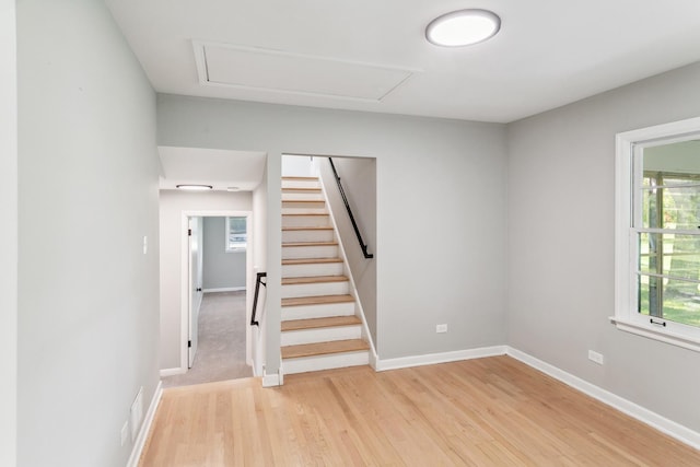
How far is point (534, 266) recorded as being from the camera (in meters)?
3.70

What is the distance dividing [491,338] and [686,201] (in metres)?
2.13

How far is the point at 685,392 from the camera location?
8.05 feet

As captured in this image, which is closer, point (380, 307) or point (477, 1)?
point (477, 1)

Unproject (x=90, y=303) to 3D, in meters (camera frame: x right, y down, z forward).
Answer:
(-1.07, 0.29, 1.53)

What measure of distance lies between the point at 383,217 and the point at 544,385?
2058mm

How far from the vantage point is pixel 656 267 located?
2727 millimetres

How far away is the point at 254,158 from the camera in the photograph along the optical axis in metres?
3.41

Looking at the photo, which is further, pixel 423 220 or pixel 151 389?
pixel 423 220

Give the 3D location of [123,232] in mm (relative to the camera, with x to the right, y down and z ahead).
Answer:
(-1225, -6, 2018)

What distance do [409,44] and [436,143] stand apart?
1706mm

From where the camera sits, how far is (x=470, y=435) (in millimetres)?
2529

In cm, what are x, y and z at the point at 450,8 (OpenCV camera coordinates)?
(48, -109, 180)

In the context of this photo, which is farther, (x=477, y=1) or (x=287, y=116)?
(x=287, y=116)

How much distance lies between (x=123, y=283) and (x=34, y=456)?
3.42 ft

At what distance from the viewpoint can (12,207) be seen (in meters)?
0.98

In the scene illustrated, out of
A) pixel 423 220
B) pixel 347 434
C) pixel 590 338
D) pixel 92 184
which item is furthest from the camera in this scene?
pixel 423 220

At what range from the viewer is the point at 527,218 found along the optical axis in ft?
12.4

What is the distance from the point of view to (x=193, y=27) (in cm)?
199

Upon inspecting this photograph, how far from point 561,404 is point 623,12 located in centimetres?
269

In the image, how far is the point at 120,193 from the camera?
6.48 feet

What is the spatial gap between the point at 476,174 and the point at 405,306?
1573mm

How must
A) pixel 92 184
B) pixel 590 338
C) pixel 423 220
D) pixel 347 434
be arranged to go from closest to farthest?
pixel 92 184
pixel 347 434
pixel 590 338
pixel 423 220
